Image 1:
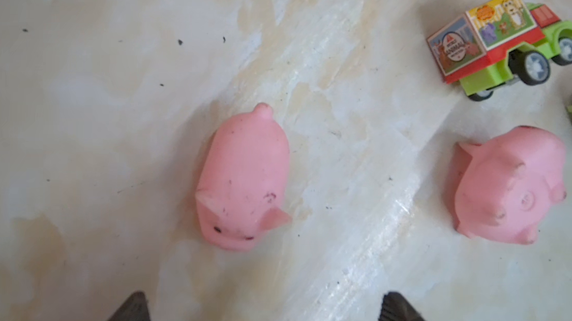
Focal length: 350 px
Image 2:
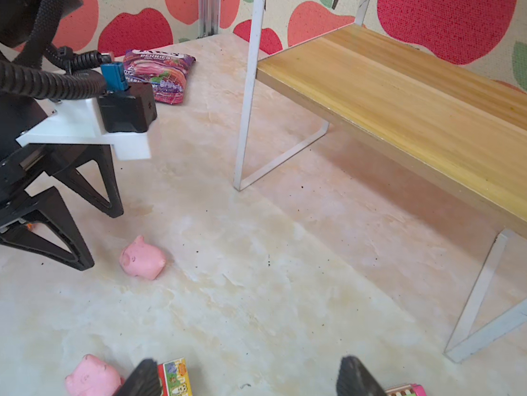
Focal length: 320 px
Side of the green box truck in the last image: left.
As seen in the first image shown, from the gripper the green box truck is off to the right.
